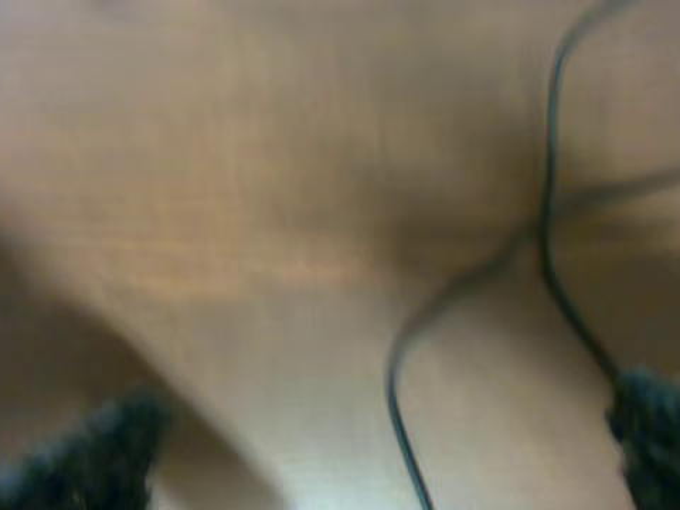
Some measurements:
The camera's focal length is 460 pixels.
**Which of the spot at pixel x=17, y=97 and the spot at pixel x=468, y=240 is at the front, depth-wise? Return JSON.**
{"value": "spot at pixel x=468, y=240"}

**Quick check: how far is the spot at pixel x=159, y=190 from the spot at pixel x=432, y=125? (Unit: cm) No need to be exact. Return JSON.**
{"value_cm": 18}

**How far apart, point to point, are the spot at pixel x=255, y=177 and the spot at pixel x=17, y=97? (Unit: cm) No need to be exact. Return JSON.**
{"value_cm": 21}

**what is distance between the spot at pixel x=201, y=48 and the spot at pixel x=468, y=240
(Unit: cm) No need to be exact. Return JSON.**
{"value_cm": 24}

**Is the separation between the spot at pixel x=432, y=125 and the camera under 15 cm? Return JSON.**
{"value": false}

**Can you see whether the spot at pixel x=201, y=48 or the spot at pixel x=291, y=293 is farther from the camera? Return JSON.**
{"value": "spot at pixel x=201, y=48"}

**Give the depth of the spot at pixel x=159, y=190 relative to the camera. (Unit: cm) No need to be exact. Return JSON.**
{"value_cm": 31}

